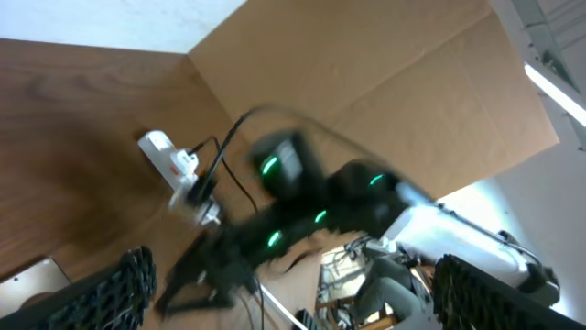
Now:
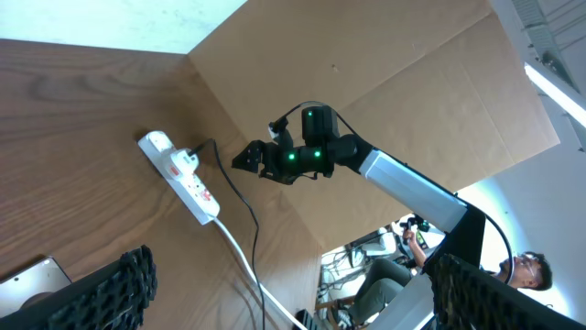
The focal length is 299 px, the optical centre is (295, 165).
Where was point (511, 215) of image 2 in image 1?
[511, 216]
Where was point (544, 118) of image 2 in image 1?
[544, 118]
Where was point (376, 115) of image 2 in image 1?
[376, 114]
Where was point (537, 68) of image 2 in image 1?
[536, 68]
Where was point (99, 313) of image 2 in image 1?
on the gripper
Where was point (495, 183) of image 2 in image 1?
[495, 183]
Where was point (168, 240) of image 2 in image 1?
[167, 240]
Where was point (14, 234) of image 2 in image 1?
[13, 234]
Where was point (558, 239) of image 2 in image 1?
[557, 239]
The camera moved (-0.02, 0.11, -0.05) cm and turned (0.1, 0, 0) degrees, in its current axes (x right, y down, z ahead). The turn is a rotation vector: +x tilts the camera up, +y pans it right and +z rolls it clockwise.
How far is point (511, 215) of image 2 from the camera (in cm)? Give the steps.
Match in image 1: (511, 216)
Lens distortion: small
Without the rotation = (511, 216) rotated by (-0.1, 0, 0) degrees = (511, 217)
Disparity in y = 217 - 215 = 2 px, too small to triangulate
Depth by eye ≈ 332.5 cm
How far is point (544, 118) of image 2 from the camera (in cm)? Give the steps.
Match in image 1: (544, 118)
Lens distortion: small
Without the rotation = (544, 118) rotated by (-0.1, 0, 0) degrees = (544, 119)
Disparity in y = 119 - 118 = 1 px, too small to triangulate
Depth by eye ≈ 79.9 cm
